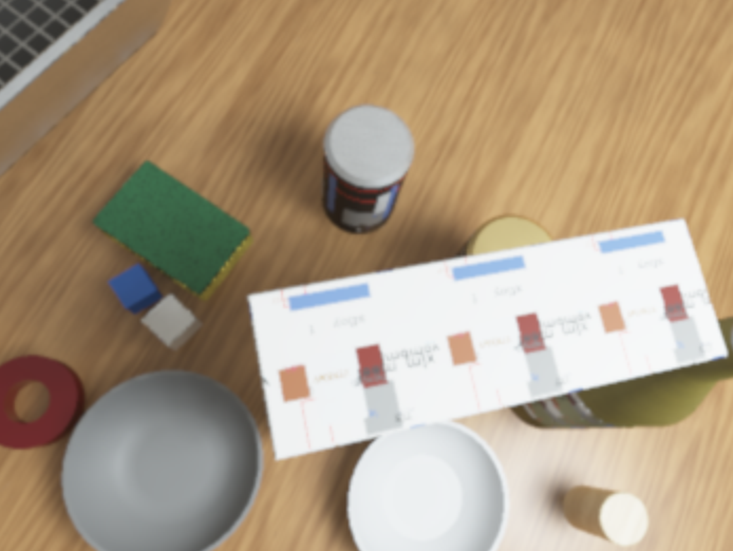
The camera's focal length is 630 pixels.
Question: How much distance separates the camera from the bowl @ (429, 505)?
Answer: about 51.8 cm

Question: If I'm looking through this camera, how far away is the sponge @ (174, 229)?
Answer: about 52.8 cm

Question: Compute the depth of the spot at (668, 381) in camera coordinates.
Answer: about 32.9 cm

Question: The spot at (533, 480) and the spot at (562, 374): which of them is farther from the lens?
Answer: the spot at (533, 480)

